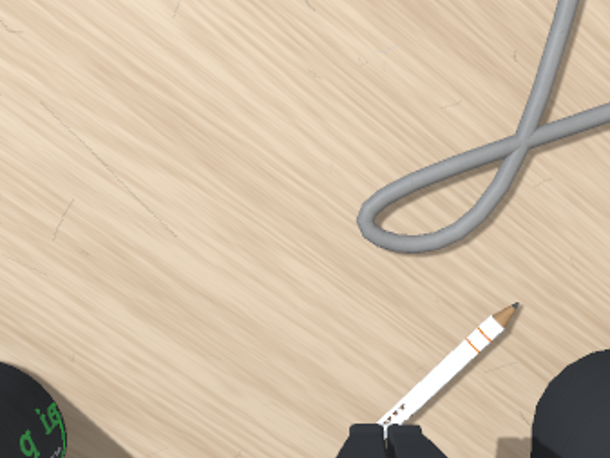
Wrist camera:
**Report the depth value at the pencil located at <447, 368>.**
~23.7 cm

**Using depth, how far is the pencil located at <447, 368> from pixel <232, 417>?**
~9.1 cm

**I need the actual distance from pixel <76, 359> to pixel <422, 303>, not the on-screen one.**
~14.1 cm

